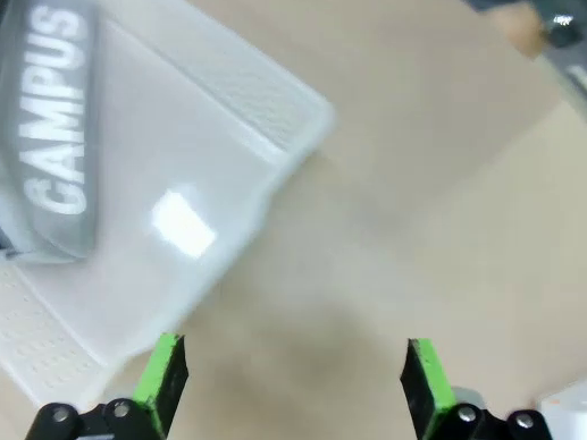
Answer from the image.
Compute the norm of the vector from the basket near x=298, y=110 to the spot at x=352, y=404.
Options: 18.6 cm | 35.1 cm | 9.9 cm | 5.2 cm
18.6 cm

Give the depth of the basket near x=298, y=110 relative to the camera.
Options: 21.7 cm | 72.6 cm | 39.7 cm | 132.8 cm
21.7 cm

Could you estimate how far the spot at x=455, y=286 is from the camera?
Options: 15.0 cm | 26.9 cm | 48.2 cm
26.9 cm

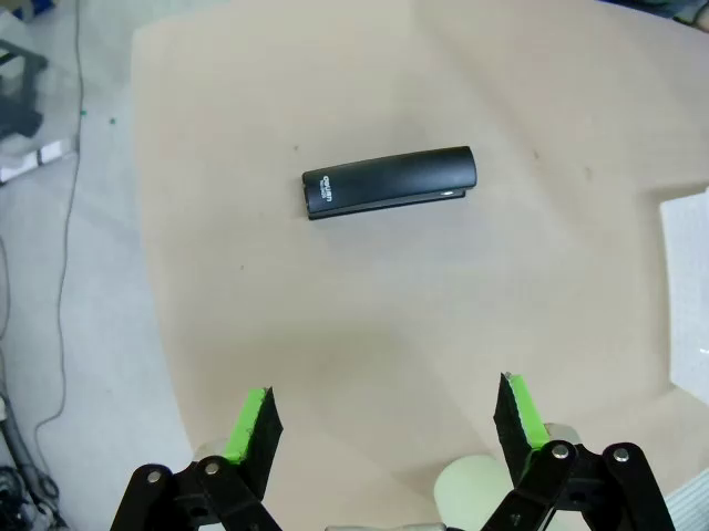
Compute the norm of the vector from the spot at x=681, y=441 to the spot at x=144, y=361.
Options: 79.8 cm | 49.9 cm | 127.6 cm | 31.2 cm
127.6 cm

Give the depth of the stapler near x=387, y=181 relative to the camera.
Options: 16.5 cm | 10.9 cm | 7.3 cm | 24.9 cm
24.9 cm

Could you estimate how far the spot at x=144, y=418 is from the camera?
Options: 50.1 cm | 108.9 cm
108.9 cm

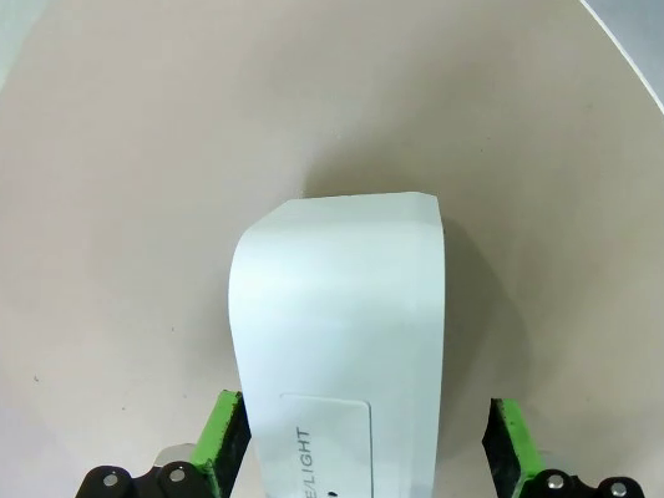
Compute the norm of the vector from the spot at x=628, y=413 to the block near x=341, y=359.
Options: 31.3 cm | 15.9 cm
15.9 cm

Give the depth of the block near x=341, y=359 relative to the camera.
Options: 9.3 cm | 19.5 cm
9.3 cm

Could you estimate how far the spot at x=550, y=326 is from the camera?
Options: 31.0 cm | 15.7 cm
15.7 cm

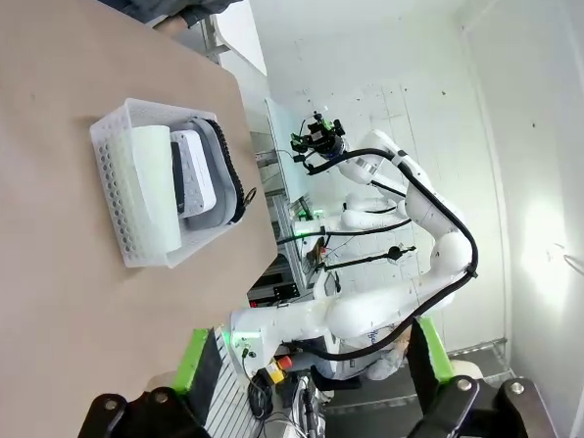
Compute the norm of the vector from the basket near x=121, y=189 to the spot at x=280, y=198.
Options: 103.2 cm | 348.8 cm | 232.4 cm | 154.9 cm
154.9 cm

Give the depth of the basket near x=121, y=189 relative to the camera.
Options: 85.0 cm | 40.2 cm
40.2 cm

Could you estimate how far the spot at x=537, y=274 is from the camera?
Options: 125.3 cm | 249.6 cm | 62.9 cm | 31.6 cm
249.6 cm

